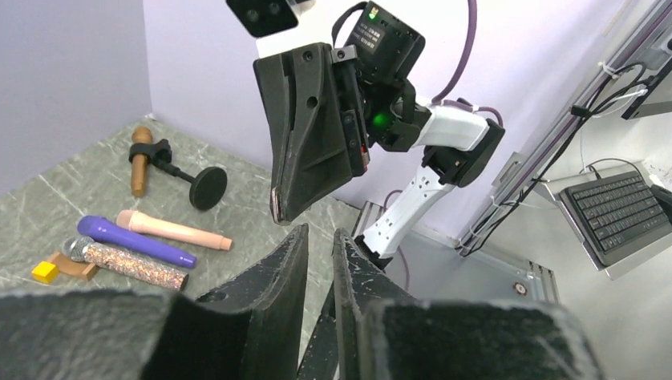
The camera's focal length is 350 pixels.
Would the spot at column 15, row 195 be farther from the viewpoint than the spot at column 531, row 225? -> no
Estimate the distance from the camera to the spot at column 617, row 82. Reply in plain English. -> Relative to the camera, the spot at column 617, row 82 sits at a depth of 62.7 cm.
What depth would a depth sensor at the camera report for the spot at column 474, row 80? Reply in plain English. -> Along the camera's viewing axis, the spot at column 474, row 80 is 76.4 cm out.
